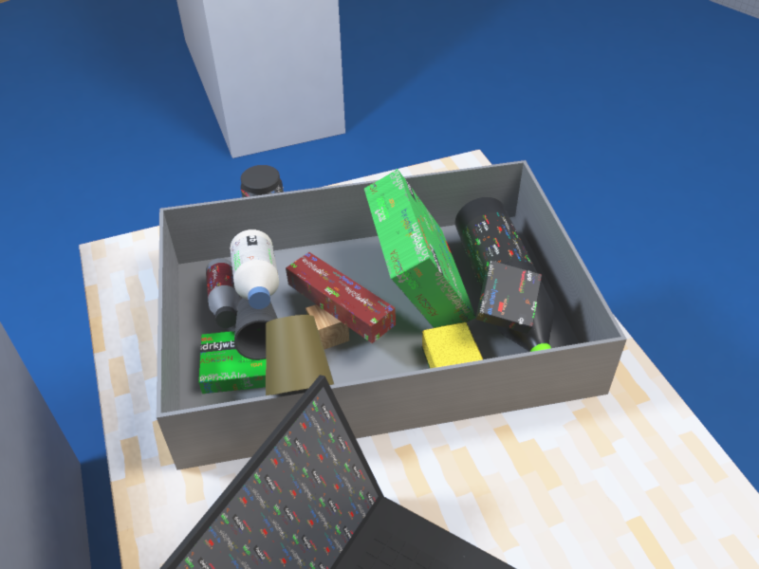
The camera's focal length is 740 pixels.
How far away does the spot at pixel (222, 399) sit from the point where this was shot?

104.9 cm

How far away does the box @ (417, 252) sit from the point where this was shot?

101.9 cm

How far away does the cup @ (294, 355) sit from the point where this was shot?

91.1 cm

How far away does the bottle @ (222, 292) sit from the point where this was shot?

110.1 cm

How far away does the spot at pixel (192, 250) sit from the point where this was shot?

123.1 cm

